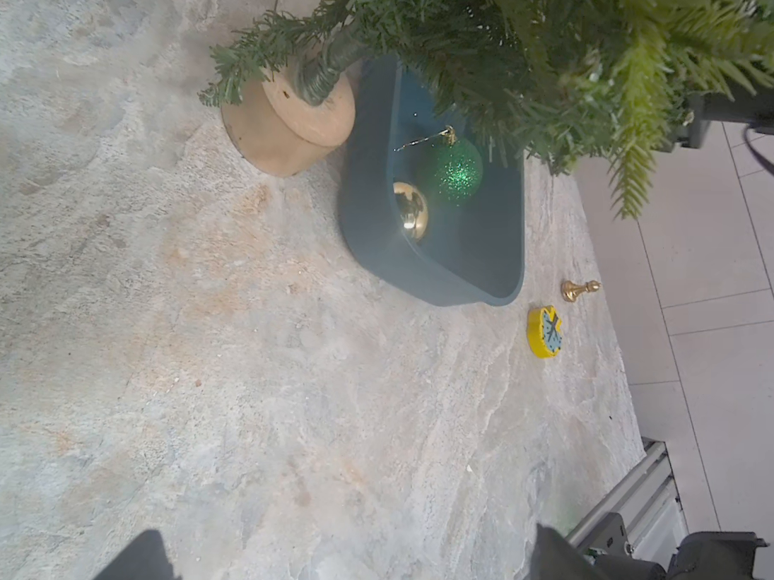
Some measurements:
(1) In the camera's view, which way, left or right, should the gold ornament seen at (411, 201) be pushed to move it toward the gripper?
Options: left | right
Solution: left
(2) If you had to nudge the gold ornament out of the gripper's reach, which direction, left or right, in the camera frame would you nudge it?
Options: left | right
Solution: right
